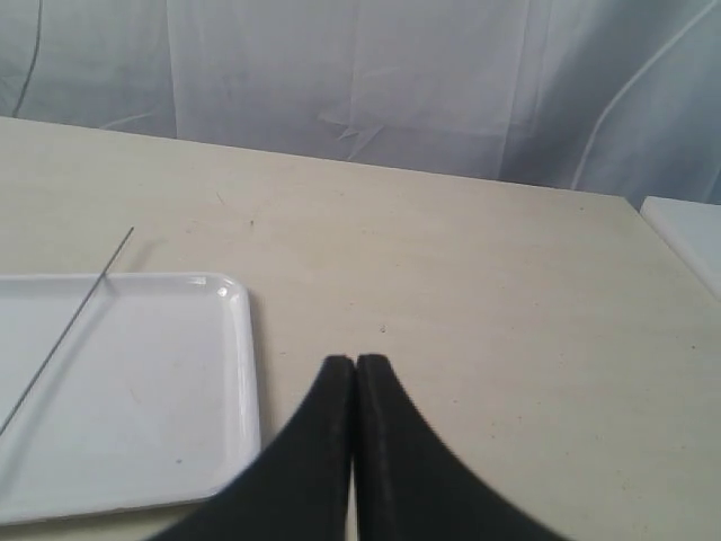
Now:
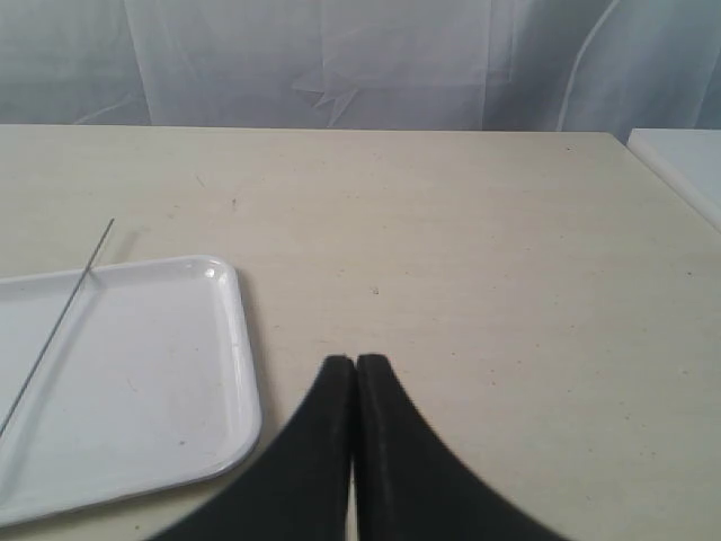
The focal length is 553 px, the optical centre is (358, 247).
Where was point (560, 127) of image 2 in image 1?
[575, 185]
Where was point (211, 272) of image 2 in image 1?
[223, 291]
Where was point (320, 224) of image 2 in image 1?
[334, 255]
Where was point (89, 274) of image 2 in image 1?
[104, 280]
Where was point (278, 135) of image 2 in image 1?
[301, 162]
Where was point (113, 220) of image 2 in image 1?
[132, 228]
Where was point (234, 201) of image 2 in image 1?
[252, 222]
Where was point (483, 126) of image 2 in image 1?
[500, 176]
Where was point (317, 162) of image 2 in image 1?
[336, 193]
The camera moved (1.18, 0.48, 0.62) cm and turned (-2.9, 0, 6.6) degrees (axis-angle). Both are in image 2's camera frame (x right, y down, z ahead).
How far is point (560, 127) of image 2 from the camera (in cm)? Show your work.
Same point in image 1: (575, 185)
Lens distortion: small
Without the rotation = (575, 185) rotated by (2.9, 0, -6.6) degrees = (567, 132)
Parallax in x = 567 - 560 = 7 px, too small to triangulate
Depth: about 79.9 cm
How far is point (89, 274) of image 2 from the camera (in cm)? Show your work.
Same point in image 1: (104, 280)
Lens distortion: small
Without the rotation = (104, 280) rotated by (2.9, 0, -6.6) degrees = (109, 281)
Parallax in x = 109 - 89 = 20 px
Pixels from centre = 109 - 358 = -249 px
Depth = (focal length * move right - pixels from centre * move ahead) / parallax = (553 * 1.18 - (-249) * 0.62) / 20 = (652.54 - (-154.38)) / 20 = 806.92 / 20 = 40.3 cm
